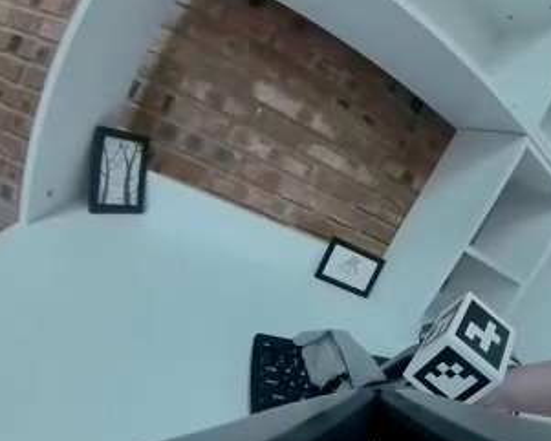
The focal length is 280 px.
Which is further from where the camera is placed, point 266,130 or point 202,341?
point 266,130

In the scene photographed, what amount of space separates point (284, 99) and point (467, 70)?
406mm

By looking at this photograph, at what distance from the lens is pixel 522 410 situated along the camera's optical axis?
0.507ft

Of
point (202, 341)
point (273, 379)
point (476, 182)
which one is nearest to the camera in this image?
point (273, 379)

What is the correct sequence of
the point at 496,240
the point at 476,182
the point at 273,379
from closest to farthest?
the point at 273,379 < the point at 476,182 < the point at 496,240

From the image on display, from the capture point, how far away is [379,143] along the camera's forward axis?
26.71 inches

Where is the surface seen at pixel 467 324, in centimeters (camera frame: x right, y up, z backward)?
(15.8, -8.9, -18.4)

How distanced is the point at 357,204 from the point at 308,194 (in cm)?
13.8

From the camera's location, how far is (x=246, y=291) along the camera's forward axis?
19.39 inches

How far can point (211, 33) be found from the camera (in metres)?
0.60

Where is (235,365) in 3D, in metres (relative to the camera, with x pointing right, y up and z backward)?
(-0.057, -0.172, -0.320)

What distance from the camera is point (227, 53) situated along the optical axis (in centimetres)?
61.5

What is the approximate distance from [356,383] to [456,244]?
0.34 m

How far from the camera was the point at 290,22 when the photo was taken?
1.944 feet

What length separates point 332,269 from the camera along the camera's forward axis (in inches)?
26.32

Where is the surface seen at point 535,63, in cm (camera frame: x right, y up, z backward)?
(51.0, 36.9, -38.3)

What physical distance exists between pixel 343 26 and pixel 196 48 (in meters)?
0.33

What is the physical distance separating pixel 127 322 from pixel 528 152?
715 millimetres

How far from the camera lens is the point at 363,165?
2.288 feet

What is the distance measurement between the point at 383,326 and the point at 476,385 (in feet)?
1.33

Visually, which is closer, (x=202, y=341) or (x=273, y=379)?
(x=273, y=379)

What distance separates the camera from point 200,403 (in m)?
0.26

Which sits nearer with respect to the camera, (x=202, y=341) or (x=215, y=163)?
(x=202, y=341)
